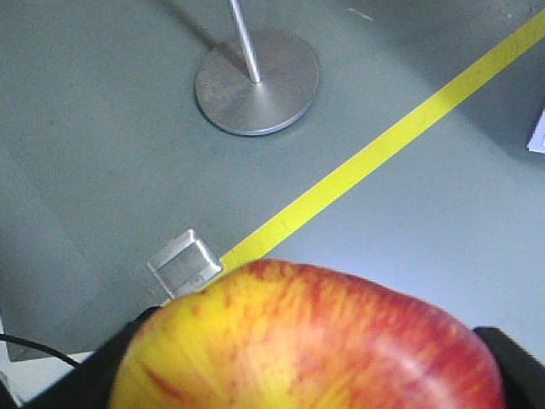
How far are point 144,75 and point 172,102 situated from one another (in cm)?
11.4

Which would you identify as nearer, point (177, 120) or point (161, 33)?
point (177, 120)

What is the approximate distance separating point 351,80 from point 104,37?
635 millimetres

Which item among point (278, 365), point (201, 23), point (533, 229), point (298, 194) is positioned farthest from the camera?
point (201, 23)

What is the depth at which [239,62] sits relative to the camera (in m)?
1.416

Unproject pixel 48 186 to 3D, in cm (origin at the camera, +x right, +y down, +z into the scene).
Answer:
(-48.8, -4.0, 137.6)

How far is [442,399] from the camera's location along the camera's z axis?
0.286 ft

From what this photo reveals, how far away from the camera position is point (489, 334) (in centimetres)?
10.7

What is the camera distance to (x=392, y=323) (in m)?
0.092

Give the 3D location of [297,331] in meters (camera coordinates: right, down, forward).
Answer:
(0.004, 0.019, 0.091)

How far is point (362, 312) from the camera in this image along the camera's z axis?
3.64 inches

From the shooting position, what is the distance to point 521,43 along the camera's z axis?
135.3 cm

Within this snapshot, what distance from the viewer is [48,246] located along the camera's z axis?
130.8 cm

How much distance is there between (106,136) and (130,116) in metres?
0.074

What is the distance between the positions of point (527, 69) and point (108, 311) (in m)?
1.028

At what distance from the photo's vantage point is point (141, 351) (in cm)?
9.4

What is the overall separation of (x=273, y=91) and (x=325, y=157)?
20.1 centimetres

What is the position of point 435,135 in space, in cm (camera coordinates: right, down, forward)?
(35.0, -14.8, 128.1)

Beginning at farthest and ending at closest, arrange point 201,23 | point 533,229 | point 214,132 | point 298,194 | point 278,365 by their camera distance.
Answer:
point 201,23 > point 214,132 > point 298,194 > point 533,229 > point 278,365

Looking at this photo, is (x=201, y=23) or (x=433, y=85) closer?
(x=433, y=85)

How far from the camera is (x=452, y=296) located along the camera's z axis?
1.120 metres

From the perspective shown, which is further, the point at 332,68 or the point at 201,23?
the point at 201,23

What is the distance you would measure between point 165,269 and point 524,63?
2.963 feet
